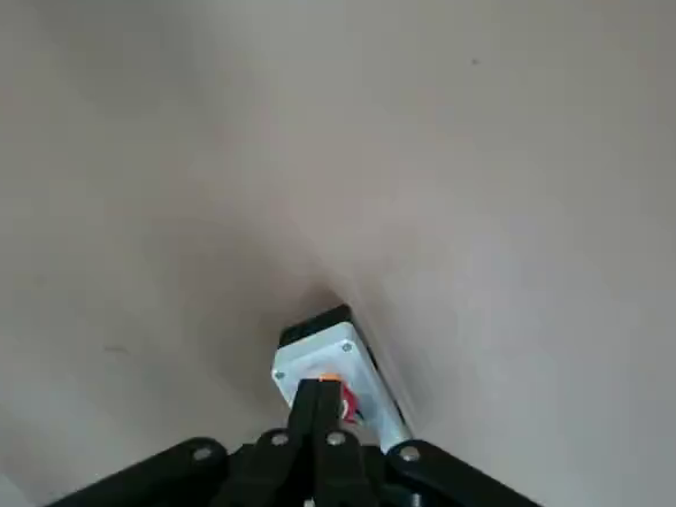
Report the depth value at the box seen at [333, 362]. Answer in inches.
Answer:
approximately 13.4 inches
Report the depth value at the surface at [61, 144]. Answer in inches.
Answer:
approximately 13.7 inches
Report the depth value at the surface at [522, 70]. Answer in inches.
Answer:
approximately 13.4 inches
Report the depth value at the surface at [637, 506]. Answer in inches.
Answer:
approximately 19.0 inches
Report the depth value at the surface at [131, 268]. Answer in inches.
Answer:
approximately 15.0 inches
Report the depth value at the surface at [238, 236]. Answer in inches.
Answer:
approximately 14.8 inches
